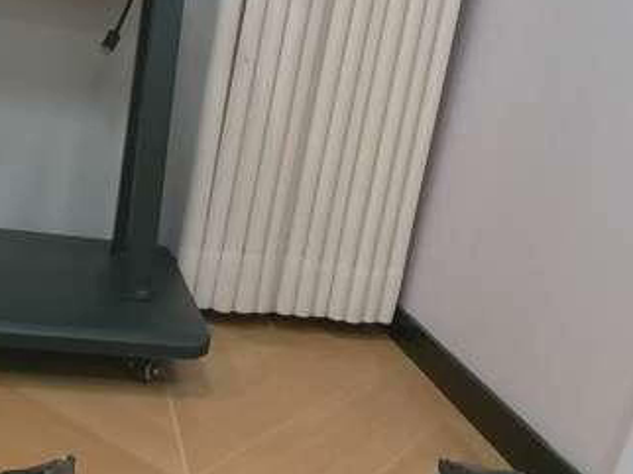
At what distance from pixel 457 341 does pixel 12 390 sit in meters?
0.663

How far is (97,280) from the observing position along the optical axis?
1109mm

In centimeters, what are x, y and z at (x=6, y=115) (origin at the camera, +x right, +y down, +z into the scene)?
(-51.6, -20.5, 125.1)

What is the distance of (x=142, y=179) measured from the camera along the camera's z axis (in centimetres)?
104.5

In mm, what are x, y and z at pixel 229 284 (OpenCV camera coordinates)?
(-145, 78, 1260)

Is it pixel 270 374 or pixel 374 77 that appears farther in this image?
pixel 374 77

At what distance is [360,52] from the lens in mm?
1236

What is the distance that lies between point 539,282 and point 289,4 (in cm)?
54.3

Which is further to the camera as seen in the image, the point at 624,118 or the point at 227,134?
the point at 227,134

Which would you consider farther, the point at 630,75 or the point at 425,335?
the point at 425,335

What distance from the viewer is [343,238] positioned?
4.278 ft

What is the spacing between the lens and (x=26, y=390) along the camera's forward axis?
3.035 ft

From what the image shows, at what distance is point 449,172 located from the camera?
1288mm

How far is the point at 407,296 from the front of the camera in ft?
4.493

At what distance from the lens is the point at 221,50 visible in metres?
1.186

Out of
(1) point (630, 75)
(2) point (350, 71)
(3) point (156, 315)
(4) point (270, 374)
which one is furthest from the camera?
(2) point (350, 71)

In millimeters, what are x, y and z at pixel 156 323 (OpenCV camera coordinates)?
(-211, 114, 994)

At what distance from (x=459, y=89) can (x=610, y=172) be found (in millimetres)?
400

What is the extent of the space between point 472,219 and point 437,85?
0.754ft

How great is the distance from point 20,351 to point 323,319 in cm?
57.7

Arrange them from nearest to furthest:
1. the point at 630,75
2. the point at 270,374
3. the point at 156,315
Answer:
the point at 630,75, the point at 156,315, the point at 270,374

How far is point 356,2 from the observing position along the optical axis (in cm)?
121.5

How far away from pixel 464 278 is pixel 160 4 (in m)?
0.598
